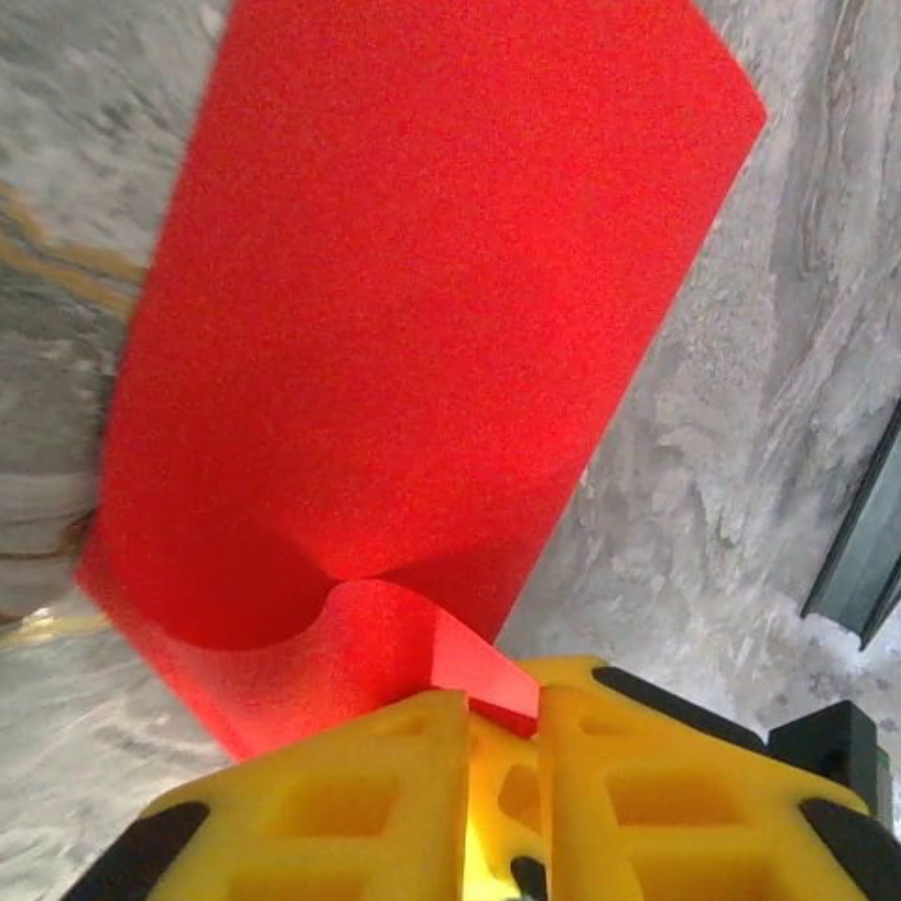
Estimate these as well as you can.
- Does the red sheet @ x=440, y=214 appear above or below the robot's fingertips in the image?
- The red sheet @ x=440, y=214 appears above the robot's fingertips in the image.
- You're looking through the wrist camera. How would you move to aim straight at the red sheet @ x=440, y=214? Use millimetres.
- The offset is 8 mm left and 58 mm up.
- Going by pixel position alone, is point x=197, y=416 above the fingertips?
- Yes.
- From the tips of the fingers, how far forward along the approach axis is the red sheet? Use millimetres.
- Approx. 32 mm.
